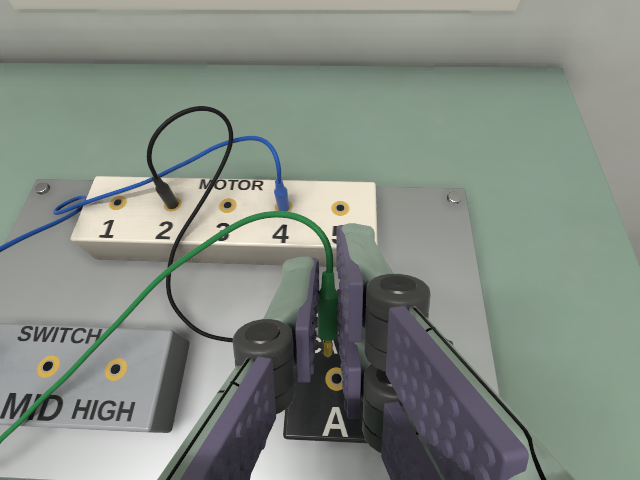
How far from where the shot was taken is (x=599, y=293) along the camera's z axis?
0.789ft

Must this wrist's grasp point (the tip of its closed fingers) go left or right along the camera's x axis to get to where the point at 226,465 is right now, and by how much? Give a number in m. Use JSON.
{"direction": "left", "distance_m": 0.019}

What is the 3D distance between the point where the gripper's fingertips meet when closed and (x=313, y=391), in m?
0.08

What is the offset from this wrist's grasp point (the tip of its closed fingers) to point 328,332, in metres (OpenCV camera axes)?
(0.000, 0.015, 0.015)

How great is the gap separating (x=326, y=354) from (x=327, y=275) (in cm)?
3.5

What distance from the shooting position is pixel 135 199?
0.794 feet

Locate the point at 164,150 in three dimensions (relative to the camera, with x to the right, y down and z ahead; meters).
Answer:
(-0.128, -0.074, 0.306)

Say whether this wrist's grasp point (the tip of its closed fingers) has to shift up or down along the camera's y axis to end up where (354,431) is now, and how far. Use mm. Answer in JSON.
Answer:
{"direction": "down", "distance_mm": 70}

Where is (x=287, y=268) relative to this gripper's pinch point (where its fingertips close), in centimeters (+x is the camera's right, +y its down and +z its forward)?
(-1.4, -1.1, 0.3)

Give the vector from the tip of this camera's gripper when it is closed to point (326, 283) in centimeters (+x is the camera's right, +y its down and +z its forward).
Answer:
(0.0, -0.4, 1.0)

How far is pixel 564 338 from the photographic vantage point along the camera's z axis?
8.96 inches

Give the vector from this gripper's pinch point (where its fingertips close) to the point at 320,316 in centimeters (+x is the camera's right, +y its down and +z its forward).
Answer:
(-0.3, 0.9, 1.4)

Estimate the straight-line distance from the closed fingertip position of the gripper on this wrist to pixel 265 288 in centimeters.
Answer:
12.1

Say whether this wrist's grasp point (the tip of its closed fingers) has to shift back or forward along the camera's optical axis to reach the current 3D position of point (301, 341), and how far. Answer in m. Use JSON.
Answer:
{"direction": "back", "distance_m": 0.031}

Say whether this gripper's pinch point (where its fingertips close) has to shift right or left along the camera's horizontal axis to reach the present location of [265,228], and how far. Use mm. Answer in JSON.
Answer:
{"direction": "left", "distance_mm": 36}

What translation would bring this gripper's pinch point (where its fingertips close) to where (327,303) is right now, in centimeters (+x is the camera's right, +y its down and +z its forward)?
(0.0, 0.3, 1.1)

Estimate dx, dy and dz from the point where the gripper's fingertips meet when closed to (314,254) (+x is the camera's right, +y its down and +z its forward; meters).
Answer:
(-0.006, -0.012, 0.103)

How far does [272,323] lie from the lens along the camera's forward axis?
9.6cm
